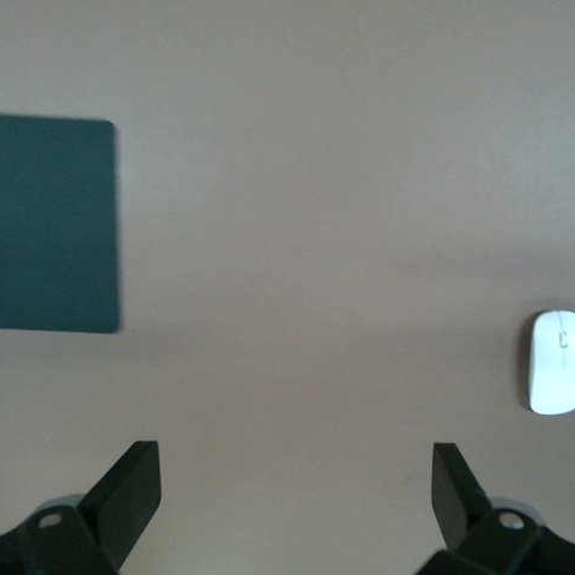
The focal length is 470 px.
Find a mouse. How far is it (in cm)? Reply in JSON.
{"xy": [560, 359], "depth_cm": 46.6}
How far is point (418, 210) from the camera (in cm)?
45.6
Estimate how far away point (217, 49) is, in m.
0.424
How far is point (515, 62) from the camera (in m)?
0.432
